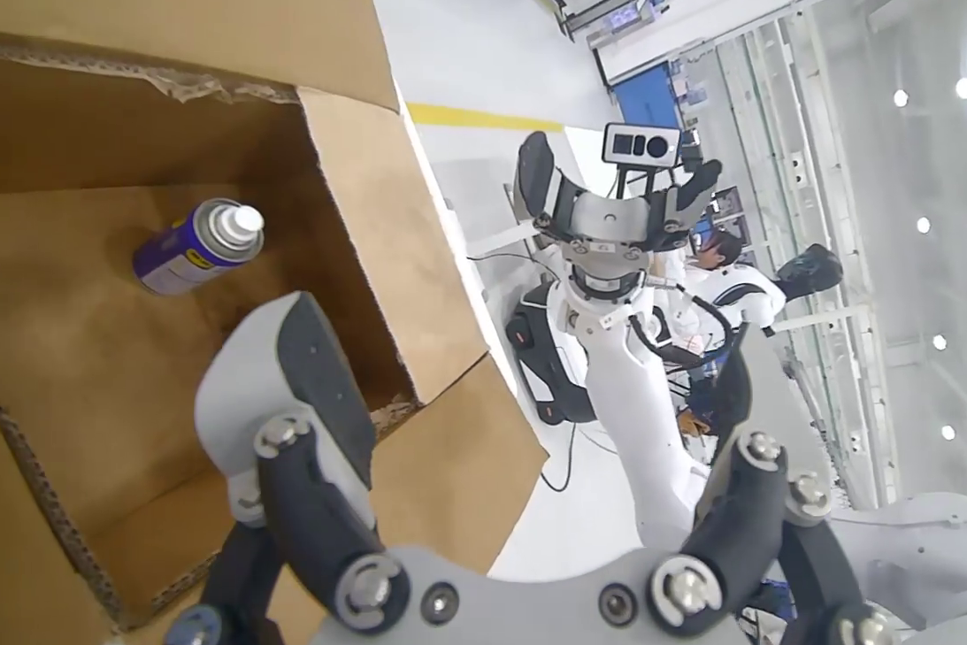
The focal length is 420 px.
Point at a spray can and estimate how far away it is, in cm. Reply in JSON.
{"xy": [218, 236], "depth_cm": 25.9}
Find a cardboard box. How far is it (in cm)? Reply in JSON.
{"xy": [155, 48], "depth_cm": 19.6}
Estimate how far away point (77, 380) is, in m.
0.253
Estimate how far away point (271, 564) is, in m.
0.079
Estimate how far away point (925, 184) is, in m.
5.085
